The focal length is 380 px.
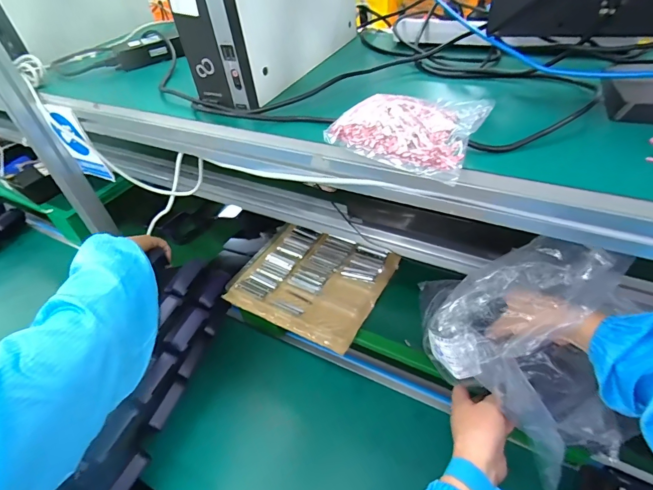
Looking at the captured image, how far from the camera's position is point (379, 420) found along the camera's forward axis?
62.8cm

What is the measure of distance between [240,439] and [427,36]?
0.717 m

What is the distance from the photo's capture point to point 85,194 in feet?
2.664

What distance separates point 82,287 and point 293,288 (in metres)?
0.322

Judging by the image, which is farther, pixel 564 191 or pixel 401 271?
pixel 401 271

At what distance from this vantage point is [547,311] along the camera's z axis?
39.7 centimetres

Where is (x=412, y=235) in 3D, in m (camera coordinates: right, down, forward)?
(0.135, -0.015, 0.595)

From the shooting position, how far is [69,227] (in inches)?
38.17

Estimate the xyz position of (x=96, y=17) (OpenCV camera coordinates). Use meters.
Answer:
(-0.496, -0.490, 0.827)

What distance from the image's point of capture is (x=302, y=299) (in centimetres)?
66.6

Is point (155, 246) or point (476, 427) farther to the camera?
point (155, 246)

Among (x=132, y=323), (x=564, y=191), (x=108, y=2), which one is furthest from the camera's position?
(x=108, y=2)

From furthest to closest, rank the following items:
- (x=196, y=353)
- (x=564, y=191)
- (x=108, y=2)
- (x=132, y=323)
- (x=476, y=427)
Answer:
(x=108, y=2) → (x=196, y=353) → (x=132, y=323) → (x=476, y=427) → (x=564, y=191)

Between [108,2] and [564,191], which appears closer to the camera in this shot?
[564,191]

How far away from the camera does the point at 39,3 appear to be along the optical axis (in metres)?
0.750

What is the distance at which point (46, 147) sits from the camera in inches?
28.77

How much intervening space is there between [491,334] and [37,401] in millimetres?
477

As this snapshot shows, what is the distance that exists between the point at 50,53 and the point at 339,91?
23.99 inches

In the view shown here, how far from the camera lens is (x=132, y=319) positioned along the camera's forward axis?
523 millimetres

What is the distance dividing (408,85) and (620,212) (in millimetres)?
405

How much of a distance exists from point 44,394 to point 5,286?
0.822 meters

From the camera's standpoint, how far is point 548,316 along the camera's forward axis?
0.397 metres

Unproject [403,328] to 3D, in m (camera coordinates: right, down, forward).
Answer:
(0.143, 0.155, 0.706)
